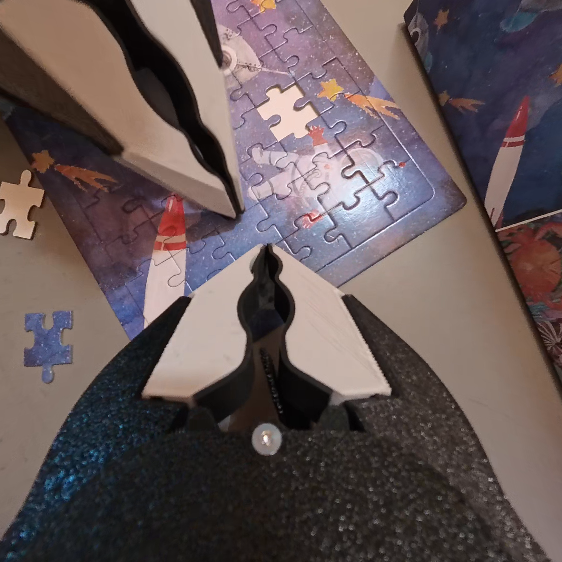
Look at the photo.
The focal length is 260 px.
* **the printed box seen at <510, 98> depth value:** 5.3 in
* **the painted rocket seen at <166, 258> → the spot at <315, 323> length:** 4.3 in
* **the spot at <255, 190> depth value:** 6.2 in
